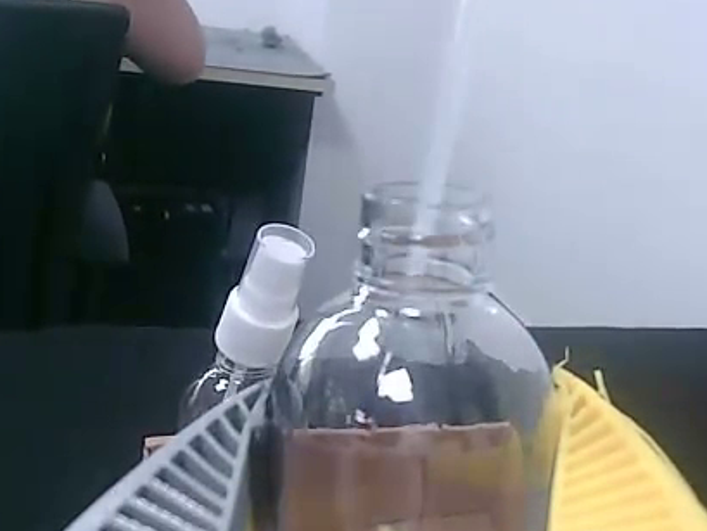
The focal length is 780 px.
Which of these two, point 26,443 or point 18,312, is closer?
point 26,443

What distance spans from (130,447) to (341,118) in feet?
4.189

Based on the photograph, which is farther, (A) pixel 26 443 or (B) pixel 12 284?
(B) pixel 12 284

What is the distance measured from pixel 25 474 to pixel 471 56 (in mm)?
1083

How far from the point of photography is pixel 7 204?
63.2 centimetres

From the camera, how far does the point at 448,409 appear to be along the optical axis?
0.104 m

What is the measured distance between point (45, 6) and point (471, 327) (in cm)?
54.7

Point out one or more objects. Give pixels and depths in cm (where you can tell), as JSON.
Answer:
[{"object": "cardboard box", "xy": [156, 443]}, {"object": "upright open bottle", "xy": [410, 417], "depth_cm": 10.3}]

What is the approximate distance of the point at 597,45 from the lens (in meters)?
1.020

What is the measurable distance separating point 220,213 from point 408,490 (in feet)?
4.543

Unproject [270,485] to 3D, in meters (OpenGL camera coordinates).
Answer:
(-0.012, -0.031, -0.112)

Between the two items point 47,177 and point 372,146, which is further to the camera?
point 372,146

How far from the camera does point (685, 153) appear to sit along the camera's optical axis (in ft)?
2.910

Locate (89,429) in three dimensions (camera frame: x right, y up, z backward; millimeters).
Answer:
(-126, -78, -386)

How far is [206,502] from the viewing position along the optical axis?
9.8 centimetres

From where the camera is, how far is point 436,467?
103 mm

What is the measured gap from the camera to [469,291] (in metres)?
0.108

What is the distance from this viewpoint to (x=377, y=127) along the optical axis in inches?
59.89
